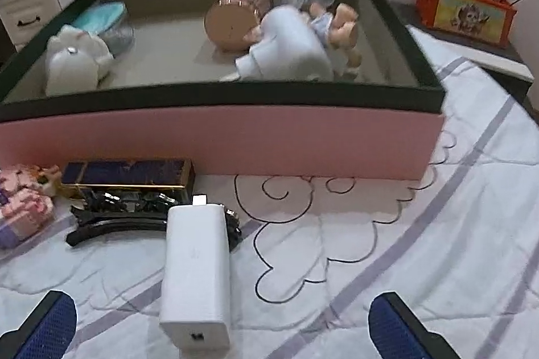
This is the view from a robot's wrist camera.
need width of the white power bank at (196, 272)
2.4cm

